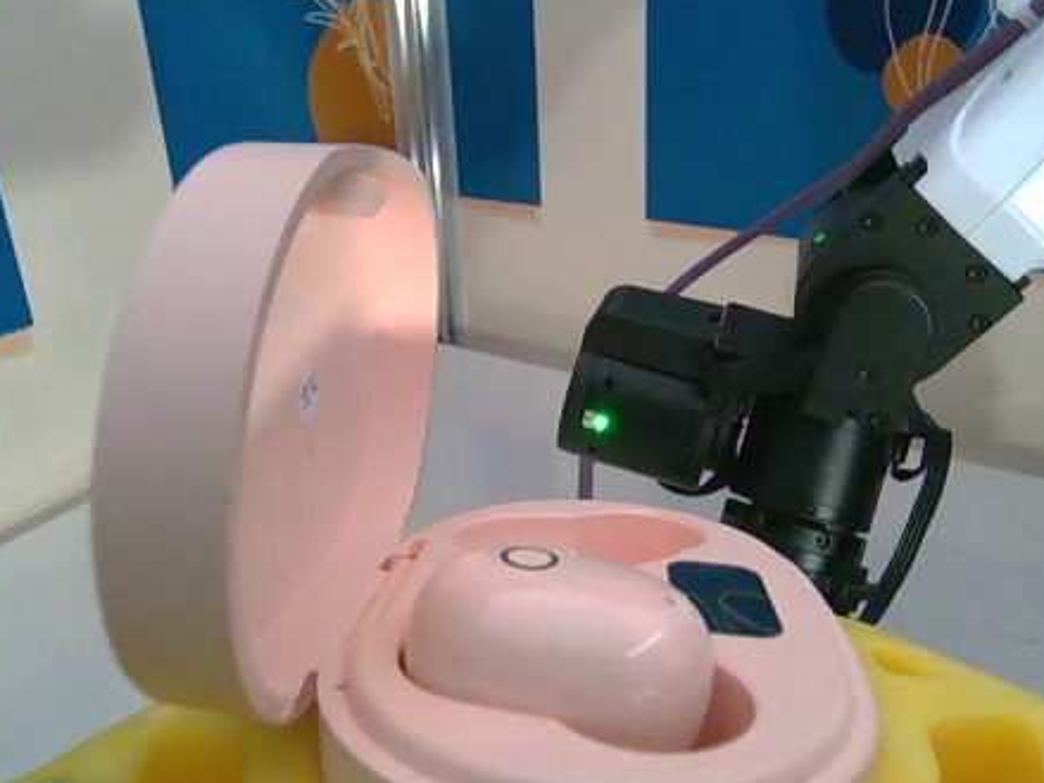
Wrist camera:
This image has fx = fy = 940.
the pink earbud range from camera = 2.4 inches.
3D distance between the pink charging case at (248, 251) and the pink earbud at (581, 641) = 1.3 inches.
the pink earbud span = 0.8 inches.
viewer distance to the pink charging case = 2.0 inches.
